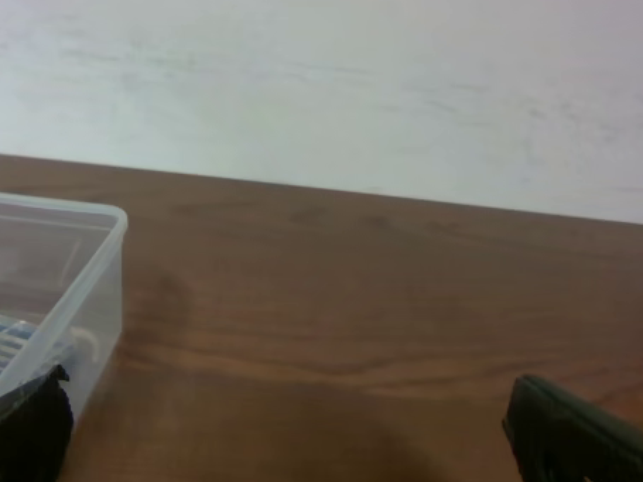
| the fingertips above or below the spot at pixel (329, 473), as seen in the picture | above |
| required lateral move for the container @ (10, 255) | left |
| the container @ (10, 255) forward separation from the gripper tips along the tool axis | 22.8 cm |
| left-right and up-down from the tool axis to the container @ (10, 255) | left by 20.3 cm / down by 7.5 cm |
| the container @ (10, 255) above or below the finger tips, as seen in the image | above |
